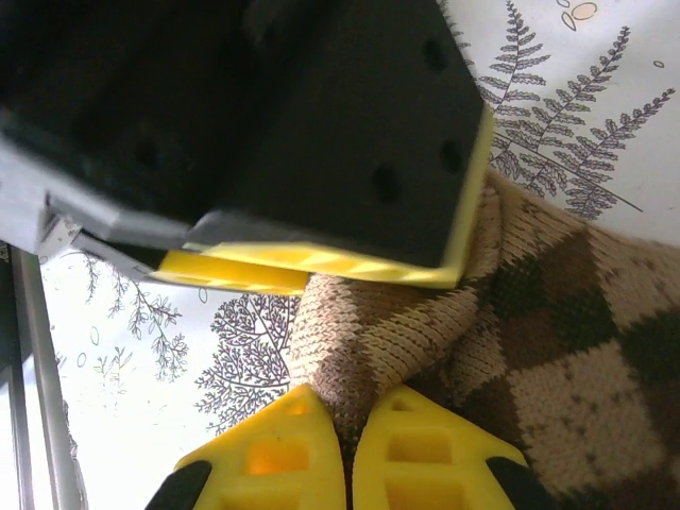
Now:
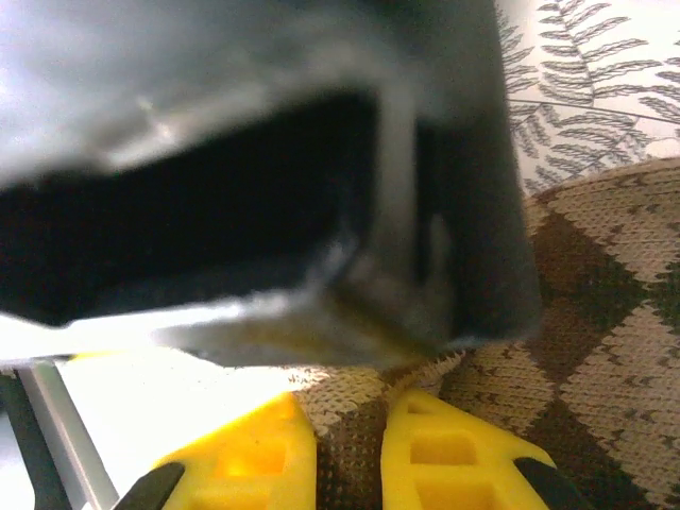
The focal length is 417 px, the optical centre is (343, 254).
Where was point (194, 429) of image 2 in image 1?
[114, 306]
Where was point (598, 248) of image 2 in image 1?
moved
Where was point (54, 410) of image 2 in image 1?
[28, 288]
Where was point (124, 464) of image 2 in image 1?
[63, 328]
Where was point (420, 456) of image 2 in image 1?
on the gripper
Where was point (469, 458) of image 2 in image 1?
on the gripper
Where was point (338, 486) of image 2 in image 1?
on the gripper
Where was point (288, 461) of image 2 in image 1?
on the gripper
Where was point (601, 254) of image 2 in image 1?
moved
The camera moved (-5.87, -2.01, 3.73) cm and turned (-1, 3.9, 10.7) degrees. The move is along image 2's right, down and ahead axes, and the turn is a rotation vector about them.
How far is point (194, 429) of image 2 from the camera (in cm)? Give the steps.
In image 1: (114, 306)
Lens distortion: small
With the camera's turn undone = (114, 306) rotated by (1, -3.9, -10.7) degrees = (90, 346)
Parallax in x = 90 - 194 = -104 px
Pixels from centre = 90 - 343 = -253 px
Depth = (focal length * move right - pixels from centre * move ahead) / parallax = (417 * (-5.87) - (-253) * 3.73) / (-104) = (-2447.79 - (-943.69)) / (-104) = -1504.1 / (-104) = 14.5 cm
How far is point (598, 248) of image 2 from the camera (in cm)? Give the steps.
In image 1: it moved, so can't triangulate
Estimated depth ~ 9.3 cm
